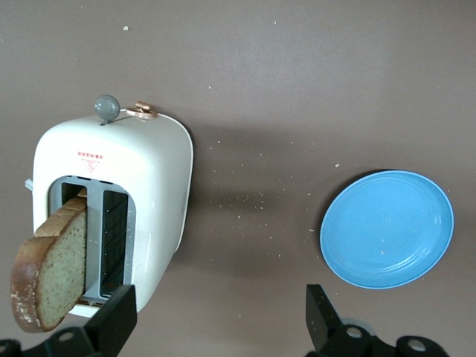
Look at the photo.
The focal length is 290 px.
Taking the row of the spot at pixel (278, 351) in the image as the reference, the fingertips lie above it.
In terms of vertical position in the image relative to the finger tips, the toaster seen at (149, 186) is further up.
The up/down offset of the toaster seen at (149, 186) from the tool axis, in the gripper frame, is 4.8 cm up.
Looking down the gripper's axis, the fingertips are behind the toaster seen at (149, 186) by 11.7 cm.
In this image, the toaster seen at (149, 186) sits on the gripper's left.
